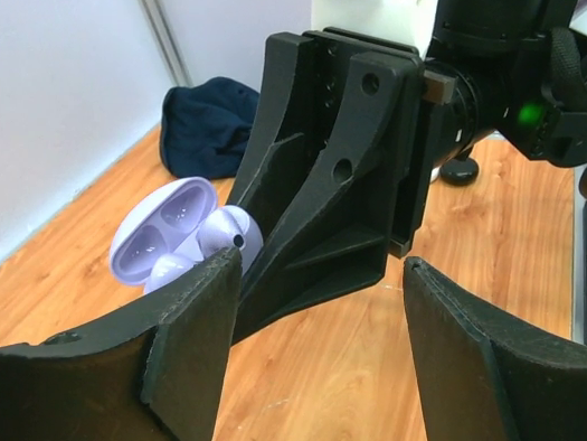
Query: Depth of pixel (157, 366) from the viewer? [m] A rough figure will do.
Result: approx. 0.08 metres
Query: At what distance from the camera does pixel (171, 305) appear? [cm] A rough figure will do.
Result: approx. 10 centimetres
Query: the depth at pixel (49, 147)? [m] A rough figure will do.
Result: approx. 0.70 metres
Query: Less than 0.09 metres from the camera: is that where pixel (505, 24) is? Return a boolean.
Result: false
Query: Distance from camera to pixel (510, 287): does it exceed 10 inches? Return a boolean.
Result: true
